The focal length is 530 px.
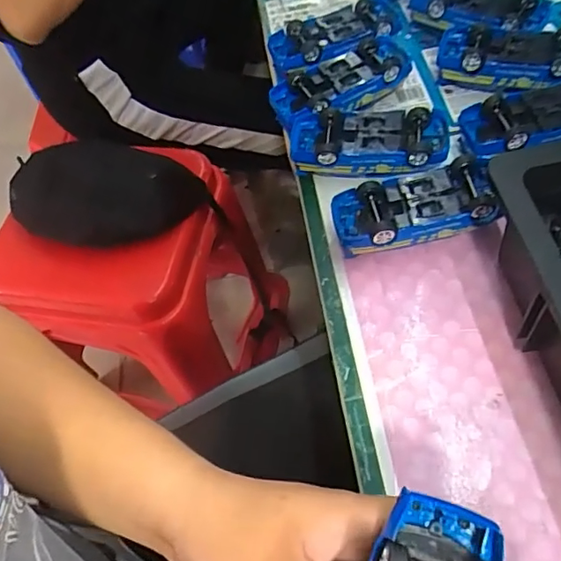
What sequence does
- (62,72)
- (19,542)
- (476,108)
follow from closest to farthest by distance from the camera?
(19,542), (476,108), (62,72)

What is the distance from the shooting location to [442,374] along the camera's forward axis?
0.376m

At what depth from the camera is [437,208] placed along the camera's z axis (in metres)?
0.408

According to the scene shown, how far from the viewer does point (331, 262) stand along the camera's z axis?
0.427 metres

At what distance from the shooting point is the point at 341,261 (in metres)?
0.431

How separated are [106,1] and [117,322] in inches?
25.52

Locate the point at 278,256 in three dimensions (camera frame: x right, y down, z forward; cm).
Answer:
(-0.6, -6.3, 137.1)

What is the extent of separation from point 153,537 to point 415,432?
0.178 metres

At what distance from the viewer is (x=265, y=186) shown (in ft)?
4.370

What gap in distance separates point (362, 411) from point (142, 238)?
0.465 metres

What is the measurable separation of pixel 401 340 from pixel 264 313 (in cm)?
66.4

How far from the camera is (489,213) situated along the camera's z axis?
0.405 meters

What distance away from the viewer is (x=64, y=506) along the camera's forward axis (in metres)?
0.306

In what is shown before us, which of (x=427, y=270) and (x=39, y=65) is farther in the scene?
(x=39, y=65)

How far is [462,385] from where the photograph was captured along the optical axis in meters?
0.369

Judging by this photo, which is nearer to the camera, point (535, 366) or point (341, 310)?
point (535, 366)

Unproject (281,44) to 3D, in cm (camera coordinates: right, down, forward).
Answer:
(0.1, -24.8, 55.8)

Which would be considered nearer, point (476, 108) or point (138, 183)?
point (476, 108)

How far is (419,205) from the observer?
0.412 meters

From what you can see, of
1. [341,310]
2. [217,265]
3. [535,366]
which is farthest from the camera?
[217,265]

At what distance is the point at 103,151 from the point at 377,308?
1.624 ft

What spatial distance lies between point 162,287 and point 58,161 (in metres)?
0.239

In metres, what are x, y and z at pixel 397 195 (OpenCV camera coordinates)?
(0.094, -0.068, 0.427)
